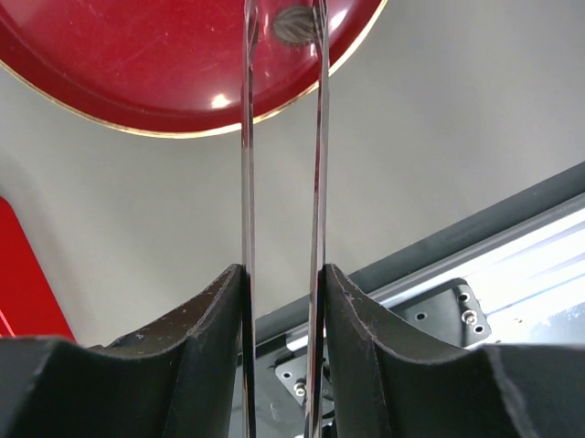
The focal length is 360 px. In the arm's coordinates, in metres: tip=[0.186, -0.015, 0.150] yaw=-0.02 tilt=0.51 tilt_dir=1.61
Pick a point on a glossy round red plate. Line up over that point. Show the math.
Glossy round red plate: at (151, 67)
Going straight down, the gripper lands at: (291, 182)
Gap right in the image: about -0.099 m
Gap up in the image: about 0.082 m
Image right, in the arm's axes = (cos(yaw), sin(yaw)) = (cos(-0.02), sin(-0.02)) = (1.000, -0.020)
Image up, in the arm's axes = (-sin(yaw), cos(yaw)) = (0.020, 1.000)
Move = gap right * image right + gap up * image up = -0.099 * (1.000, -0.020) + 0.082 * (0.020, 1.000) = (-0.097, 0.084) m
New position = tip + move = (0.186, -0.015) + (-0.097, 0.084) = (0.089, 0.069) m
Length of the move = sqrt((-0.097)^2 + 0.084^2) = 0.128 m
Lined up to begin with (within 0.02 m)? 0.128 >= 0.02, so no
